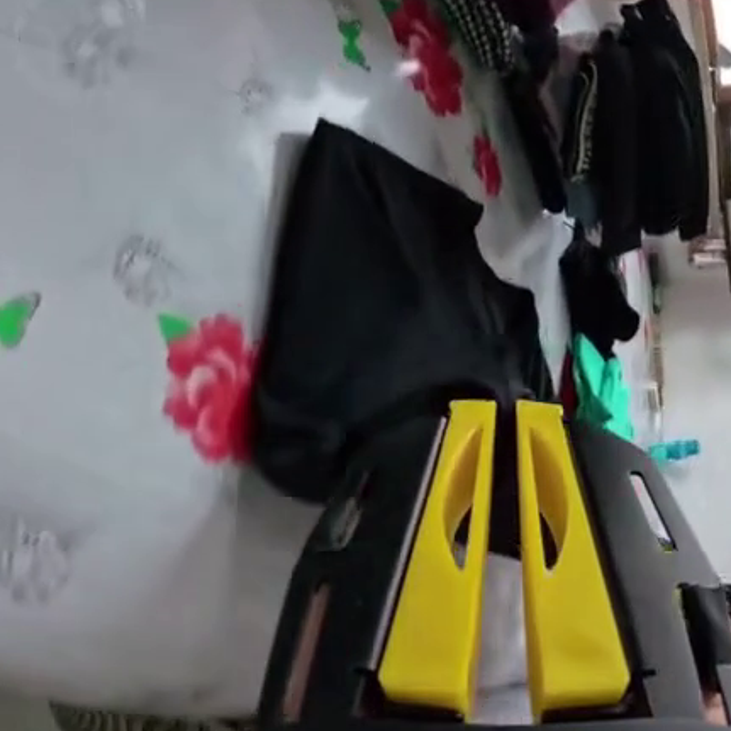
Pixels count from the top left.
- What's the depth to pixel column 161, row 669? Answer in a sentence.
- The camera is 19.3 cm from pixel column 161, row 669.
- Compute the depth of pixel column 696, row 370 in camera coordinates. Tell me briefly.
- 160.6 cm.
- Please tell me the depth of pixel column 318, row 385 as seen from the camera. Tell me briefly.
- Approximately 27.4 cm.
